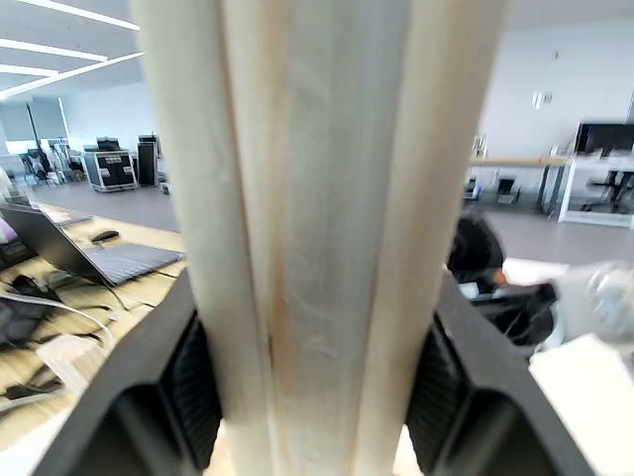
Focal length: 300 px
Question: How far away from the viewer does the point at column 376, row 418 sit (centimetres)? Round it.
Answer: Roughly 7cm from the viewpoint.

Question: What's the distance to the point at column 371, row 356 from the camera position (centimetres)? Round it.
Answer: Around 6cm.

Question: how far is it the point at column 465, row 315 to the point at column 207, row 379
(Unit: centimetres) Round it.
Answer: About 6cm apart.

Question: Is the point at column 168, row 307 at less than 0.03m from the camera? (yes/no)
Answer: no

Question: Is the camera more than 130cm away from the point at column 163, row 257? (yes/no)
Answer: no

